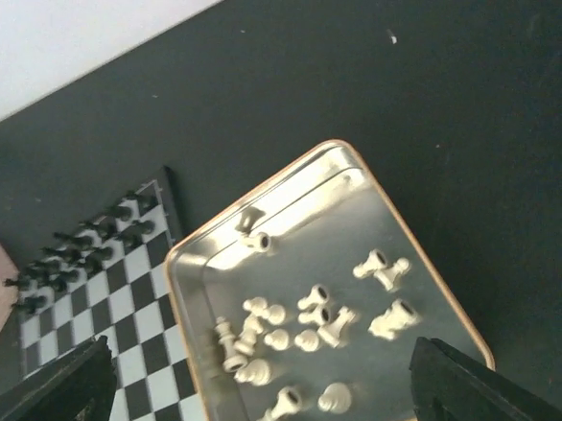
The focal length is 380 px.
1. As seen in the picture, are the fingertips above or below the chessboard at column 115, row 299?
below
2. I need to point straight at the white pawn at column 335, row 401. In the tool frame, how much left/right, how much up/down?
5.3 cm right, 14.8 cm down
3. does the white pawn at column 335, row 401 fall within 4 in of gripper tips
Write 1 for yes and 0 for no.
0
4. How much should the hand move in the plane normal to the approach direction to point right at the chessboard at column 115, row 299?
15.0 cm left, 16.6 cm down
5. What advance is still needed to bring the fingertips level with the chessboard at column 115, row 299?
approx. 24.7 cm
